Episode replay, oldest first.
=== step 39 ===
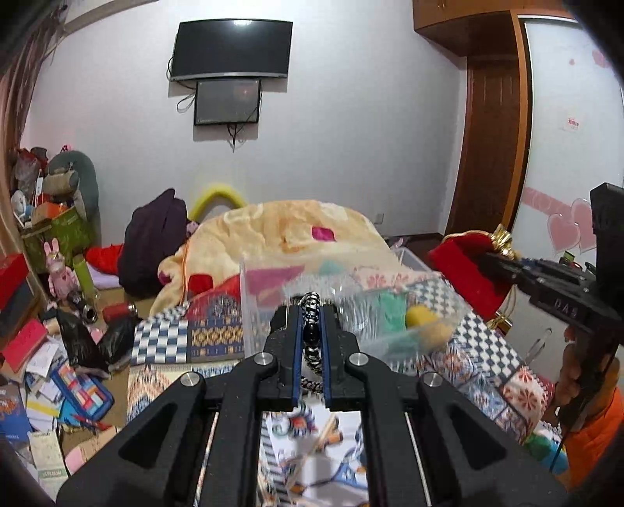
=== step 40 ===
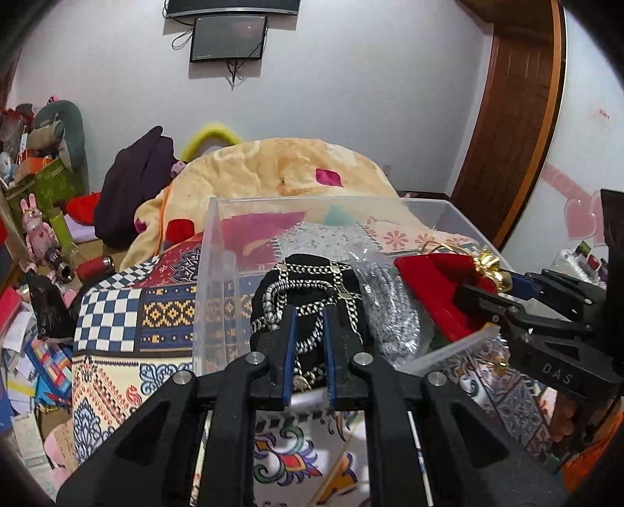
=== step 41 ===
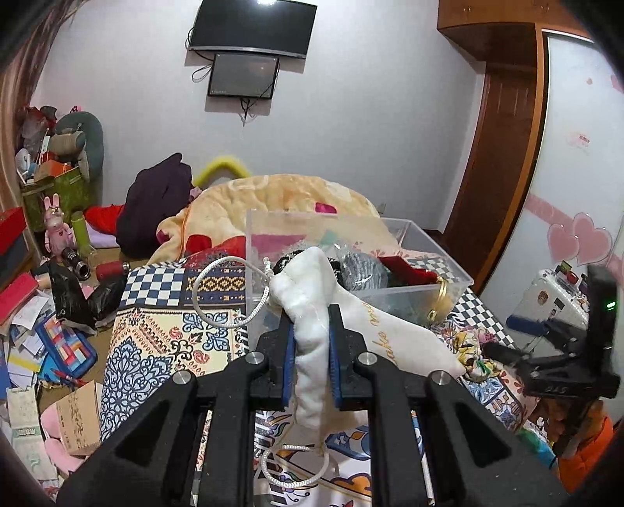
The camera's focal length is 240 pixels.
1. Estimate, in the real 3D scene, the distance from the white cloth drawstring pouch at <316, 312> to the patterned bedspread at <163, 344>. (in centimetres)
18.8 cm.
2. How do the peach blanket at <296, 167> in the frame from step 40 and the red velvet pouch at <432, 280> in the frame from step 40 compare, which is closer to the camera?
The red velvet pouch.
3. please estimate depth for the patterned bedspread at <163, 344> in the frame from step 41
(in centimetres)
19.6 cm.
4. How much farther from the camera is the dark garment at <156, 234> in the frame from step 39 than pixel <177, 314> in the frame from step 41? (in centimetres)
46.9 cm.
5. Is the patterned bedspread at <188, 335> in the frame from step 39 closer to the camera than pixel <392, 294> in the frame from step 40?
No.
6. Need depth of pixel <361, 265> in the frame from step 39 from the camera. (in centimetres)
36.0 cm.
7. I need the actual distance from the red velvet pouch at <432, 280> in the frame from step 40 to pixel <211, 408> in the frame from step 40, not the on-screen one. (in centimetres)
15.1 cm.
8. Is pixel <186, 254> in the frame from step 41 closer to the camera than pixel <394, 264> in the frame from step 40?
No.
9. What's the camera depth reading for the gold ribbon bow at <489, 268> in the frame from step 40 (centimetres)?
15.1 cm.
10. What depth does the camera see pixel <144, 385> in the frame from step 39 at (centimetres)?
19.6 cm.
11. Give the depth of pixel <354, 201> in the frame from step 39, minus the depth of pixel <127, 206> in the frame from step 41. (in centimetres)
123.2 cm.
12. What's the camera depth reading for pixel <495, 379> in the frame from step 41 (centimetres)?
20.1 cm.
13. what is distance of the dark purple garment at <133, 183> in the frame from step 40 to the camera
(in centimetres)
53.8 cm.
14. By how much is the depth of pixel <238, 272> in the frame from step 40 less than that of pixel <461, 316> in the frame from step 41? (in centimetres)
7.7 cm.
